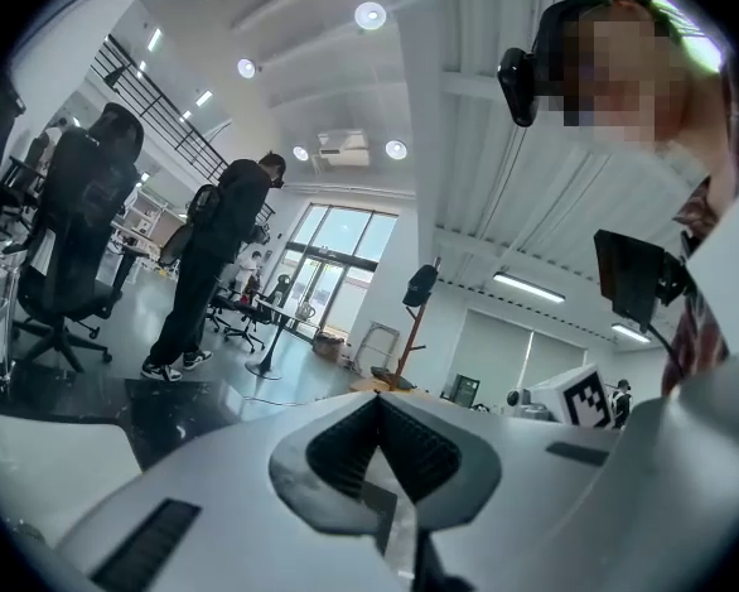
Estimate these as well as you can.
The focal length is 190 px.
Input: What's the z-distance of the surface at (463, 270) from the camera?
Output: 3.37 metres.
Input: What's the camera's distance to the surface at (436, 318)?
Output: 4.10 metres.
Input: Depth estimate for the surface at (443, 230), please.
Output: 2.52 metres.
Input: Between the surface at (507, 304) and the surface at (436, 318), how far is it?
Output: 1.70 metres.
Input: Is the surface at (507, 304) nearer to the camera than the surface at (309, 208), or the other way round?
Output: The surface at (507, 304).
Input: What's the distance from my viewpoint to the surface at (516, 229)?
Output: 1.87 metres.
